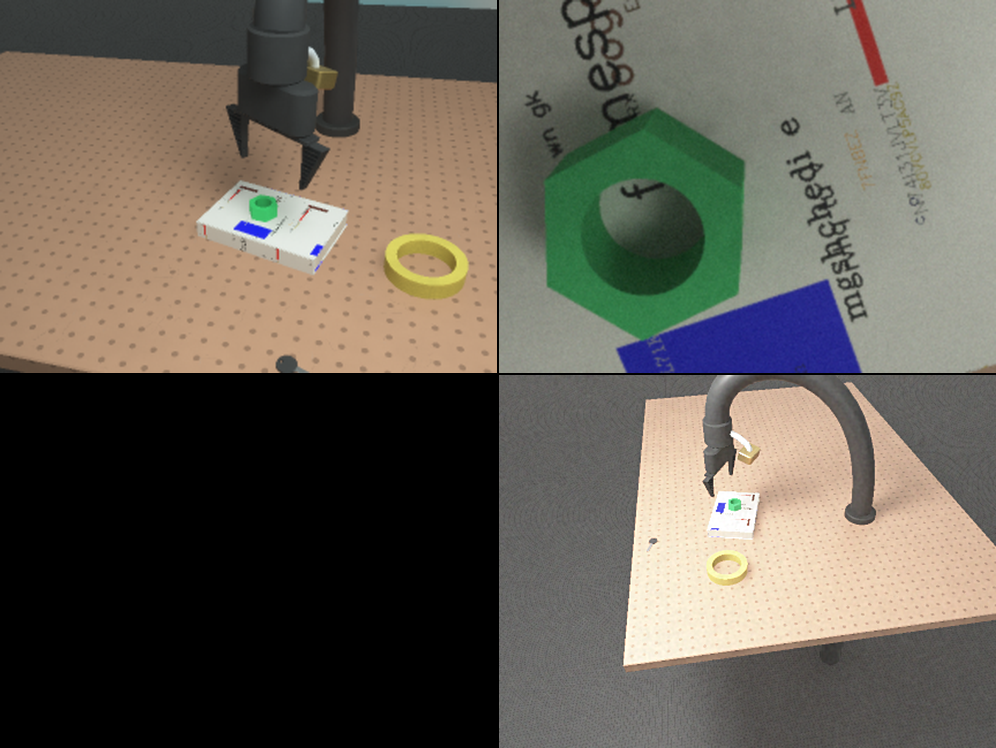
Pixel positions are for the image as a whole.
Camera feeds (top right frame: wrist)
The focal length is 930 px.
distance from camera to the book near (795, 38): 19.2 cm
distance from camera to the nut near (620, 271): 19.5 cm
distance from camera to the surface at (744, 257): 20.6 cm
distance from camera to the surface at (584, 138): 19.9 cm
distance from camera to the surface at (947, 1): 18.8 cm
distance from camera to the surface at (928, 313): 20.9 cm
